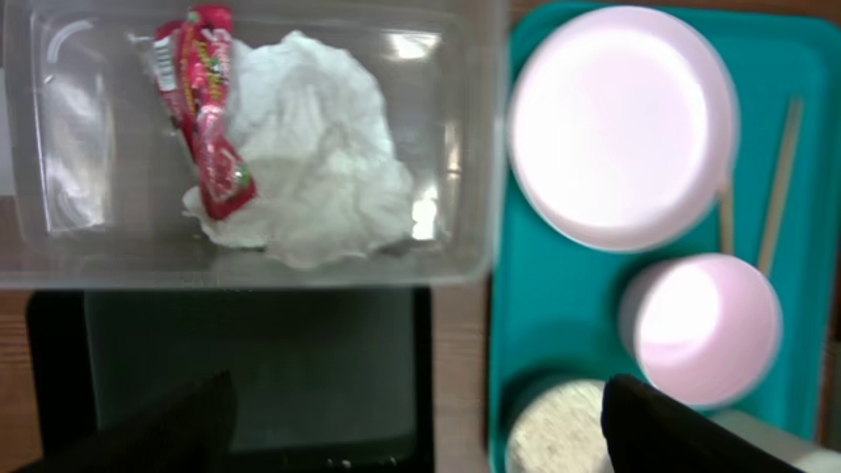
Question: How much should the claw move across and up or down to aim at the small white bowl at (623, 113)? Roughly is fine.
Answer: right 6 inches, up 0 inches

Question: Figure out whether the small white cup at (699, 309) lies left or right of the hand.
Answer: right

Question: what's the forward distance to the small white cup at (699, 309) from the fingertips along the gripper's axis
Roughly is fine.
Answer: 9 inches

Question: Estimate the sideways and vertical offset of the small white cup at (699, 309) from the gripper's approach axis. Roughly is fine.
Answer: right 9 inches, down 6 inches

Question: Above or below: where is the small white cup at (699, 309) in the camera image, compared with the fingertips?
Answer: above

